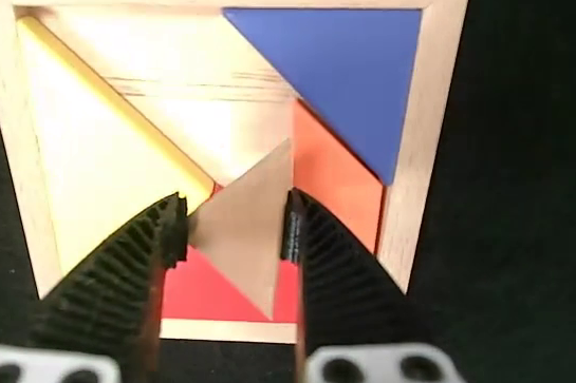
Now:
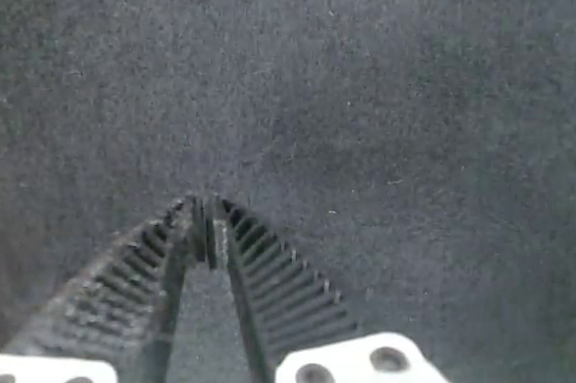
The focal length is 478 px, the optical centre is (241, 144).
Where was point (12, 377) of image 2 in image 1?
on the gripper
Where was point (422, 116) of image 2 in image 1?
out of view
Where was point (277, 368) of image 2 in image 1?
on the gripper
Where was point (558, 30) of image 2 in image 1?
out of view
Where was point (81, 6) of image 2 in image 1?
out of view
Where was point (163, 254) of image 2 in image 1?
on the gripper
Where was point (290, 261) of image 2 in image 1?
on the gripper
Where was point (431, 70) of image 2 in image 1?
out of view
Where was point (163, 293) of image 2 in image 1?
on the gripper
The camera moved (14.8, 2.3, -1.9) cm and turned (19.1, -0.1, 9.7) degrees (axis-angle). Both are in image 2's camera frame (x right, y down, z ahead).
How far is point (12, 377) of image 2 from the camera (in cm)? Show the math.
Same point in image 1: it moves with the camera, so can't triangulate
Estimated depth: about 7.2 cm
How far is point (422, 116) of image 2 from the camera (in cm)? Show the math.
Same point in image 1: out of view, so can't triangulate
Estimated depth: about 14.7 cm
